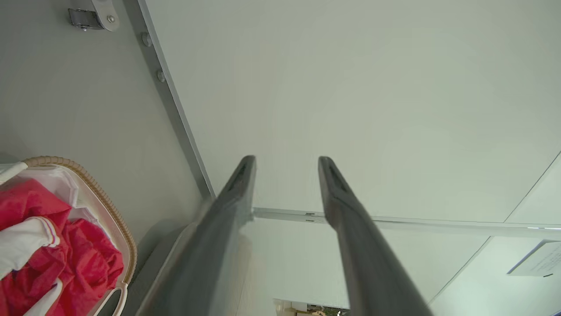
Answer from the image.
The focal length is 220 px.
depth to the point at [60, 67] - 39 cm
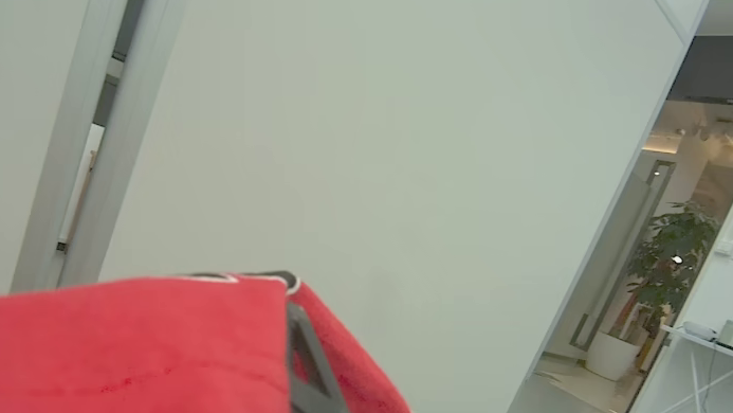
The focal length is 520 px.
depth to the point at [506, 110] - 89 cm
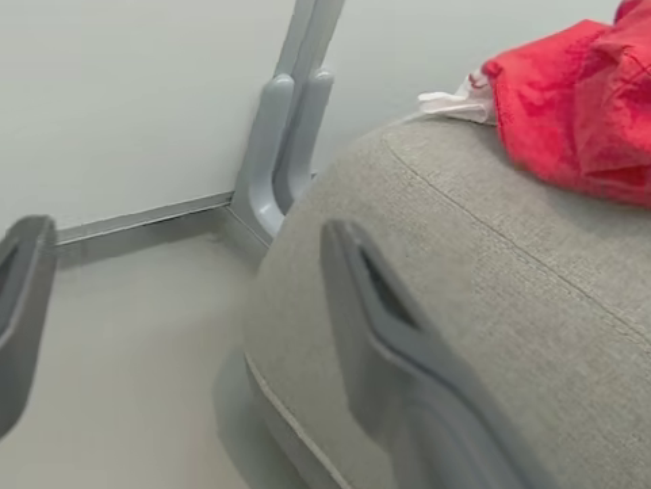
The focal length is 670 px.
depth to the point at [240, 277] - 82 cm
